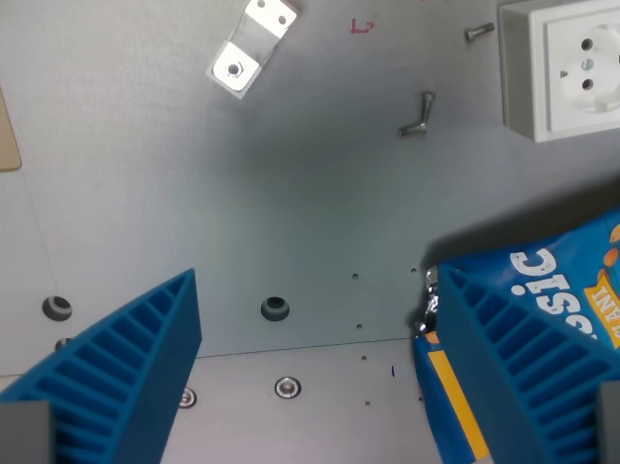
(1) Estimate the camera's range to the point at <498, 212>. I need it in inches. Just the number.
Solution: 13.4
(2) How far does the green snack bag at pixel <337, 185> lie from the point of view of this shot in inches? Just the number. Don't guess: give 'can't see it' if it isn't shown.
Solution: can't see it
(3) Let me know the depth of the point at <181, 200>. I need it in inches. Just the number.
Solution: 13.2
